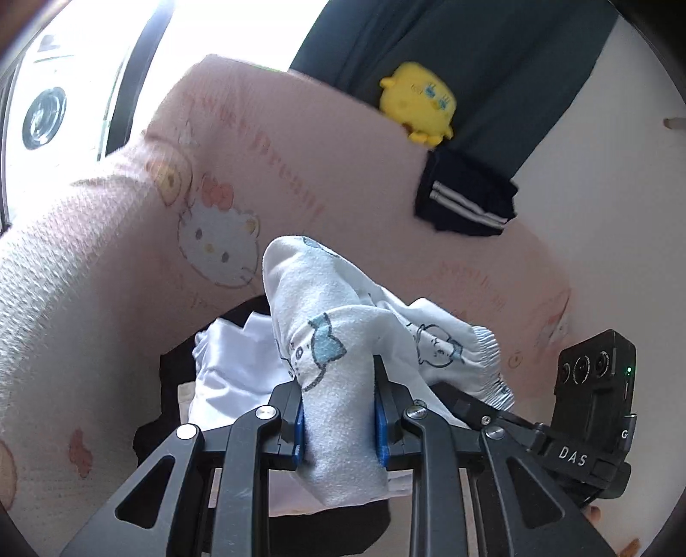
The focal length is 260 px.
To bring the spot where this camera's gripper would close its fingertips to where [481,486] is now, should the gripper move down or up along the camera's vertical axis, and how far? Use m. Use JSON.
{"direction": "down", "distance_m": 0.021}

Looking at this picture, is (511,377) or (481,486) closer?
(481,486)

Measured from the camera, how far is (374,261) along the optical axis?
50.0 cm

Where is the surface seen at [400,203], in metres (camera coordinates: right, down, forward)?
(0.109, -0.160, 0.474)

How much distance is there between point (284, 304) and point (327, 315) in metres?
0.020

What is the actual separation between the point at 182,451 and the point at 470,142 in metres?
0.663

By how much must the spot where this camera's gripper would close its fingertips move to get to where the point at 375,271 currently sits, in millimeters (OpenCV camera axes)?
(64, -68, 379)

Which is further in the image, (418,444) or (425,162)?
(425,162)

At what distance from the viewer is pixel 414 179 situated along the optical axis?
45.8 cm

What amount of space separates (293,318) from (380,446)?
57mm

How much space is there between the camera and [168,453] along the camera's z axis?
52 millimetres

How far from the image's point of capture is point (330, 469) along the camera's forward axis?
76 millimetres

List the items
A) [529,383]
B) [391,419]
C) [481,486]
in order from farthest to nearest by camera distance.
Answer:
[529,383] → [391,419] → [481,486]

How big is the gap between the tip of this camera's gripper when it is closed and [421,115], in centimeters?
48.1

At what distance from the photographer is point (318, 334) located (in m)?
0.093

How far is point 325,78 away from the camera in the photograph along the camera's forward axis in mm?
359

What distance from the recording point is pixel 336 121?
1.156 ft

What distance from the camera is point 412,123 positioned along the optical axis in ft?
1.356

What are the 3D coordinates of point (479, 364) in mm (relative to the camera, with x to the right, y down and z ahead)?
(87, 49, 147)

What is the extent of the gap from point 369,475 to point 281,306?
0.244ft

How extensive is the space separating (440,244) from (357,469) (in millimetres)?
540

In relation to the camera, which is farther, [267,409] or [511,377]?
[511,377]

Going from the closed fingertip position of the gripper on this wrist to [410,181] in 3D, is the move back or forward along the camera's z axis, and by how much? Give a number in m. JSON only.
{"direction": "forward", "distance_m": 0.328}

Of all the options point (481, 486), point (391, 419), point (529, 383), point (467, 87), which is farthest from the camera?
point (529, 383)

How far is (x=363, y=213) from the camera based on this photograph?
0.453 m

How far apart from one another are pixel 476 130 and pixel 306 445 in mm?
650

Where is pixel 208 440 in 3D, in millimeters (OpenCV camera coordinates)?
(-42, 48, 65)
